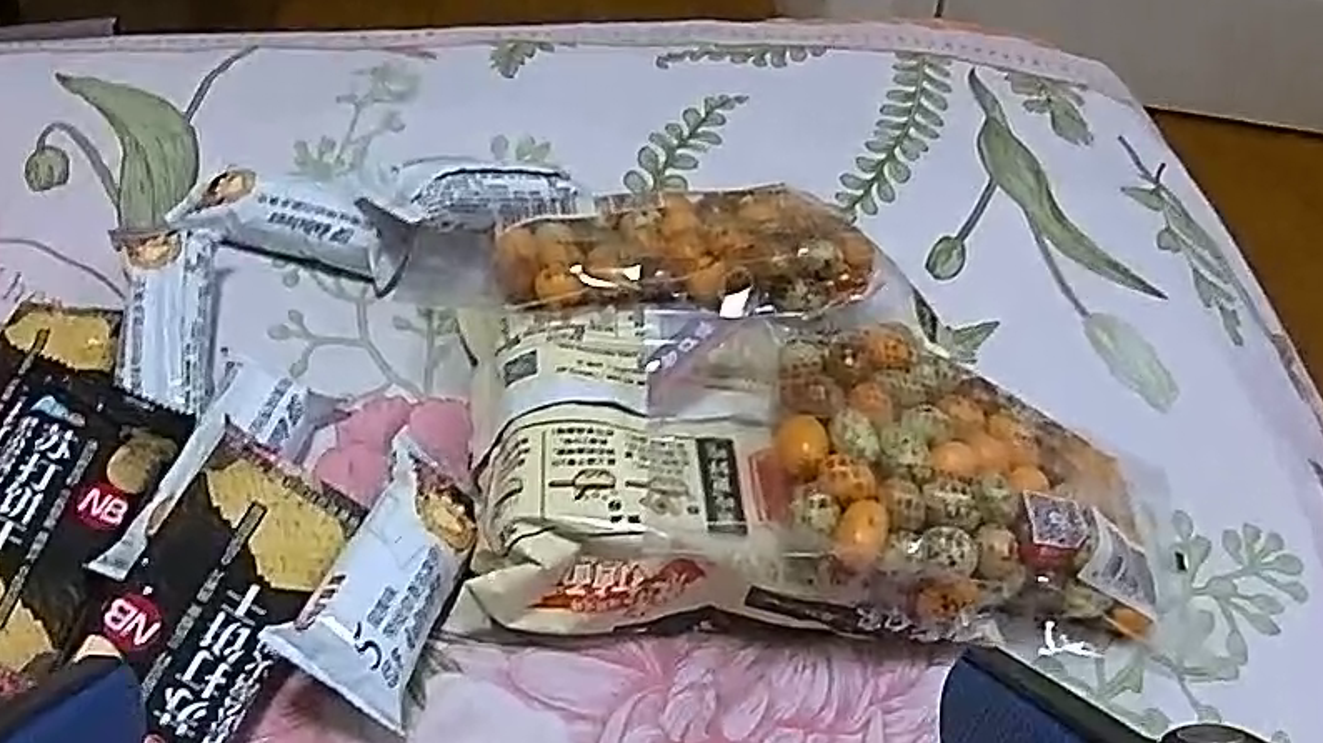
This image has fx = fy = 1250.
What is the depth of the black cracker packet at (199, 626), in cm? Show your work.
Physical span ≈ 5.6 cm
Opposite edges: (117, 583), (284, 670)
Apparent span = sqrt((284 - 117)^2 + (670 - 583)^2) = 188 px
Depth = focal length * physical span / apparent span = 1250 * 5.6 / 188 = 37.2 cm
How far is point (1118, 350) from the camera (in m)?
0.48
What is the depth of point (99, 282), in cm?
50.8
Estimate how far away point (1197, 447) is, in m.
0.44
